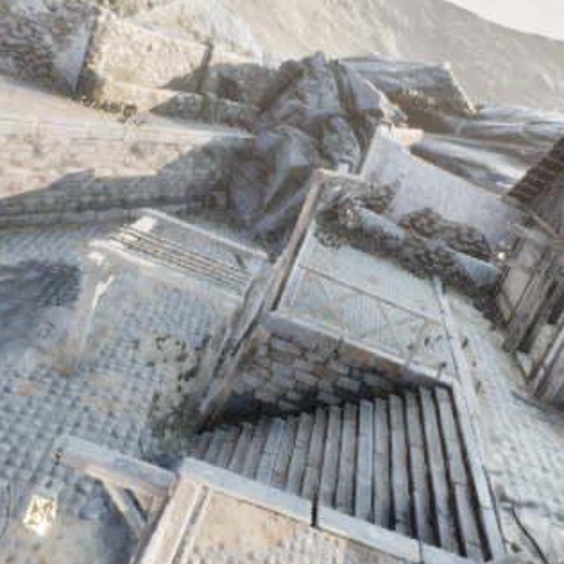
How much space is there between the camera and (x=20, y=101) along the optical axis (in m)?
18.3

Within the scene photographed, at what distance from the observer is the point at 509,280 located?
15.8 metres

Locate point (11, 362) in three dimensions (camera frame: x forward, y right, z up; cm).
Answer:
(1302, -551, -158)

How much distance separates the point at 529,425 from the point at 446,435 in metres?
2.16

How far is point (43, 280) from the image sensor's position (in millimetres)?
16216

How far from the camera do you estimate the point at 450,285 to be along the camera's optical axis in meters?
17.0

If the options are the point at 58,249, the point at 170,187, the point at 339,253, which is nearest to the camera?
the point at 339,253

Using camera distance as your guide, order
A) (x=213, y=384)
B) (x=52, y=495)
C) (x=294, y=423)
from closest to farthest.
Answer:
(x=52, y=495) < (x=294, y=423) < (x=213, y=384)

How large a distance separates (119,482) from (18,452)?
15.0 feet

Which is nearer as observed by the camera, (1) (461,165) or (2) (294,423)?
(2) (294,423)

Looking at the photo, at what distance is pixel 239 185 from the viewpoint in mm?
24956

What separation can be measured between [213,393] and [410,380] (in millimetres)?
4649

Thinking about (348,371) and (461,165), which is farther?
(461,165)

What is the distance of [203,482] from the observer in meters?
7.14

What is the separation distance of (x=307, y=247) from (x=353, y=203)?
4192 millimetres

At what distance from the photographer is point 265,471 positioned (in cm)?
1086

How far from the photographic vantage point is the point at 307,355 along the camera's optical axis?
11.7 m

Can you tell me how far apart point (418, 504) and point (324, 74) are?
2230 cm

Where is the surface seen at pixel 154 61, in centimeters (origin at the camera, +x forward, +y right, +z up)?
(2333, -504, 906)

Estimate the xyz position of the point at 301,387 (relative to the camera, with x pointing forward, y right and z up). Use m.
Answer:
(12.00, 0.49, -2.09)

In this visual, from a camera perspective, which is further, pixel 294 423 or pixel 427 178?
pixel 427 178

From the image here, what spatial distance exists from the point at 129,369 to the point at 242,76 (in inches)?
732

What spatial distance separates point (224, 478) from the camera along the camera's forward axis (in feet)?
23.9
